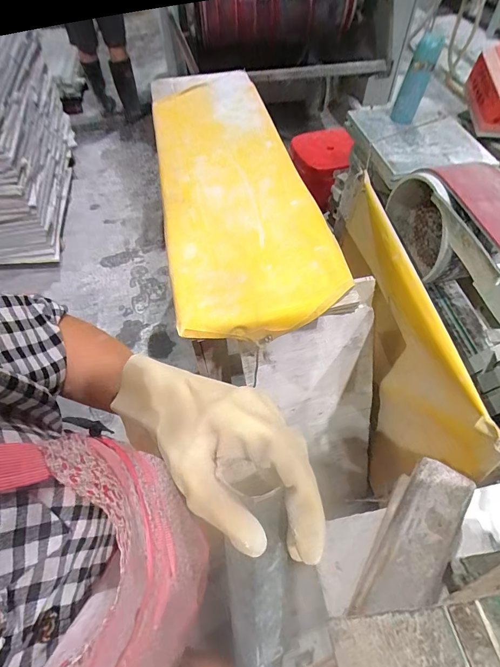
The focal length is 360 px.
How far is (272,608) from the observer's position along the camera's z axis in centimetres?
24.4

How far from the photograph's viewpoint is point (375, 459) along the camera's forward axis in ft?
3.335

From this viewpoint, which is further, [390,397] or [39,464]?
[390,397]

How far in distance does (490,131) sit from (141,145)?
191.3 cm

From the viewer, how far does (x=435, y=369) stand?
0.733 m

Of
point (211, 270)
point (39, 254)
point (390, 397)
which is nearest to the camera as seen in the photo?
point (211, 270)

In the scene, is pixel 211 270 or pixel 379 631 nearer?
pixel 379 631

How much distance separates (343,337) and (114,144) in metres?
2.293

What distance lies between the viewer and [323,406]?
906 mm

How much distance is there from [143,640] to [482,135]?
146.1cm

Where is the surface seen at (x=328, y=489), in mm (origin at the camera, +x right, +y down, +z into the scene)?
(227, 452, 1029)

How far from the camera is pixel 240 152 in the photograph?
0.922 meters

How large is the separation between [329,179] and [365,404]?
40.34 inches

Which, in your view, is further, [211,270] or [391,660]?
[211,270]

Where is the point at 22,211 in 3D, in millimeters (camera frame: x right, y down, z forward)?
(-881, -473, 1378)

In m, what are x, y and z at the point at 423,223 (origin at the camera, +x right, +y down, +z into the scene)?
(0.493, -0.313, 1.015)

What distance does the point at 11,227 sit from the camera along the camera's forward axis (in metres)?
1.443

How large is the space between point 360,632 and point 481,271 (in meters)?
0.661

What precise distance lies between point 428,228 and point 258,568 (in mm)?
1020

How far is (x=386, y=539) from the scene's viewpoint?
1.388 ft

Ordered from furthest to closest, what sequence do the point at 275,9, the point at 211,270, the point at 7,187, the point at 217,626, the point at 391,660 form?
1. the point at 275,9
2. the point at 7,187
3. the point at 217,626
4. the point at 211,270
5. the point at 391,660

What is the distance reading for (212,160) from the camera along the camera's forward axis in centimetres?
87.0

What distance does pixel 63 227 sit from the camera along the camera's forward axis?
1812 millimetres
